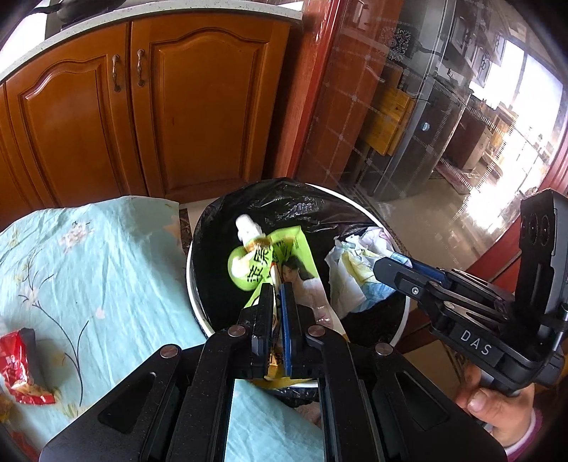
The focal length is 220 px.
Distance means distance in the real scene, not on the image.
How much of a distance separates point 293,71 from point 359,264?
27.53 inches

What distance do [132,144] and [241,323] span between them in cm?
68.4

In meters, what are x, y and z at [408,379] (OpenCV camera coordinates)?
(0.044, 0.048, 0.049)

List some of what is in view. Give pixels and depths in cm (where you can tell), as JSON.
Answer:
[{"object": "glass sliding door", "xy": [444, 142]}, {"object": "white bin", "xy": [190, 284], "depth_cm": 14.6}, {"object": "paper", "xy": [349, 277], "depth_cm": 16.0}, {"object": "green drink pouch", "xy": [256, 263], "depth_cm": 13.0}, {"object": "red snack wrapper", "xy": [21, 365]}, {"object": "pale blue floral cloth", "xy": [88, 256], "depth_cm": 16.9}]

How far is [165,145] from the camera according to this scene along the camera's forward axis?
59.6 centimetres

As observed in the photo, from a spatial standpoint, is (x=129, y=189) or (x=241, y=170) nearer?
(x=129, y=189)

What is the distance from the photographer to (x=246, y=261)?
13.2 centimetres

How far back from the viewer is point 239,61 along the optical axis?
0.481 metres

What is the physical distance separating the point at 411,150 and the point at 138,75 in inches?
26.35

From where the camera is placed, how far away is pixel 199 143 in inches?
25.55

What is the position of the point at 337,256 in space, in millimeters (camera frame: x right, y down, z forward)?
(55, 19, 181)

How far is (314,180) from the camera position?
25.63 inches

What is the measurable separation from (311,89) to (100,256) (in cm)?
62.6

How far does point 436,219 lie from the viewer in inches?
12.64

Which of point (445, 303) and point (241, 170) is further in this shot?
point (241, 170)

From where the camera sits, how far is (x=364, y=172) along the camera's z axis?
0.461 metres

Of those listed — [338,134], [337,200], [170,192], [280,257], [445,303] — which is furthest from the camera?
[170,192]

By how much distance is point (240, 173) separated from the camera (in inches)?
32.43
